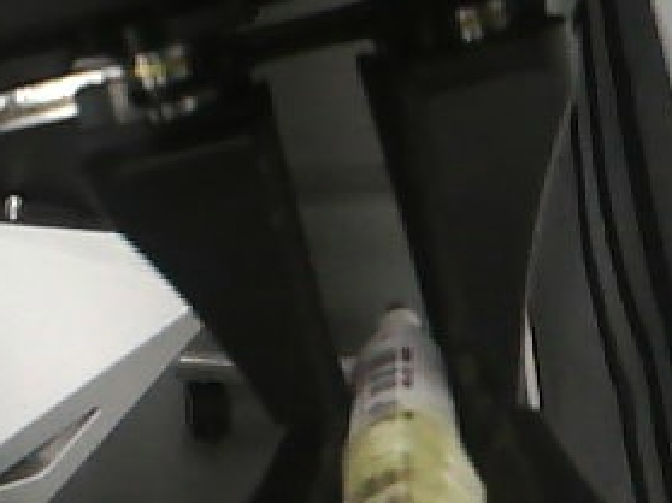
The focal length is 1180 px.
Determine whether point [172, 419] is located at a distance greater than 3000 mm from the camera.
Nope.

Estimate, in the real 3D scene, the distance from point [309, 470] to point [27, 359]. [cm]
About 40.5 cm.

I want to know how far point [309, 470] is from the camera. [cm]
About 10.2 cm.

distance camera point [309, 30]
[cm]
About 13.7 cm.

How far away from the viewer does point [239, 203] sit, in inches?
About 5.3 in.

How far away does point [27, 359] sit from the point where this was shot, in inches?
About 19.2 in.

